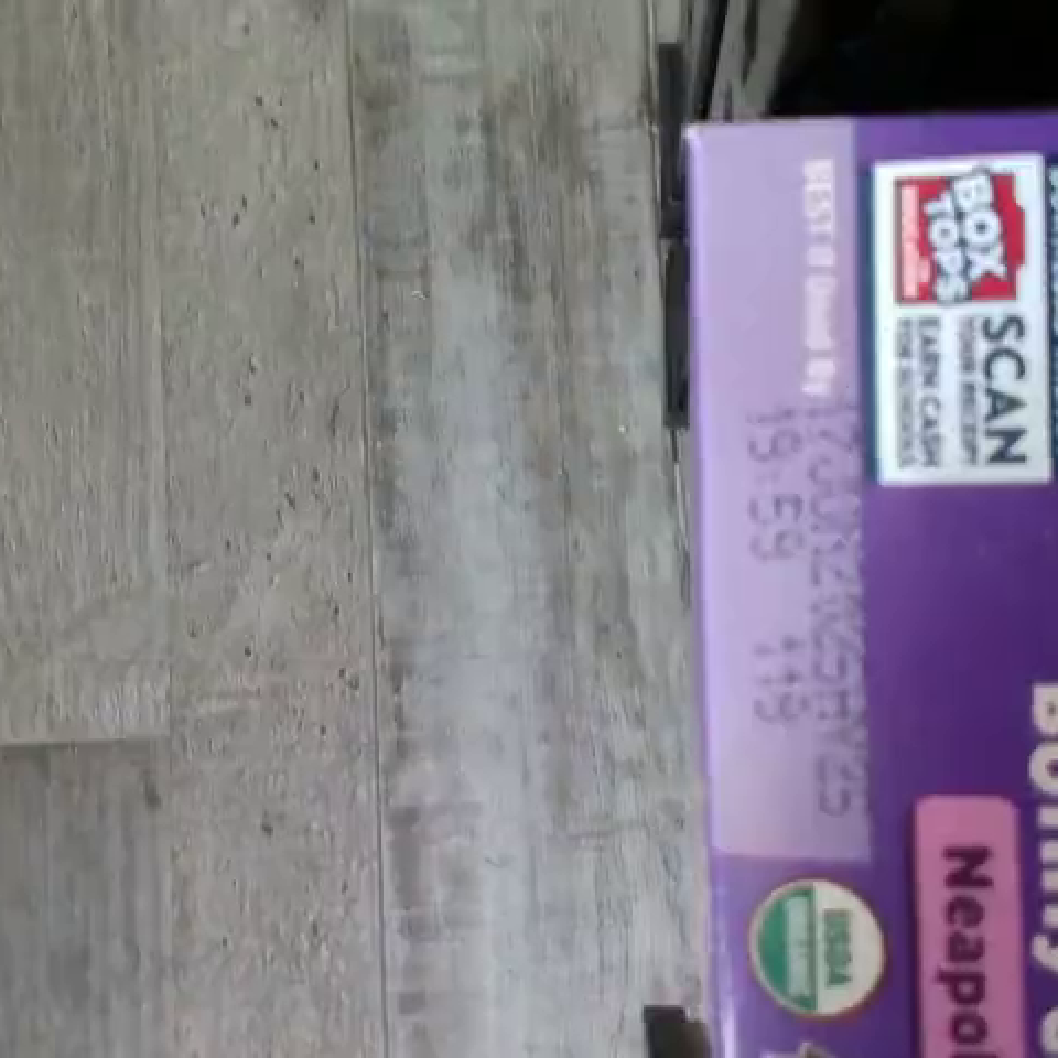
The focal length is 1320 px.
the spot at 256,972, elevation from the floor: 0 millimetres
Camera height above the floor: 372 millimetres
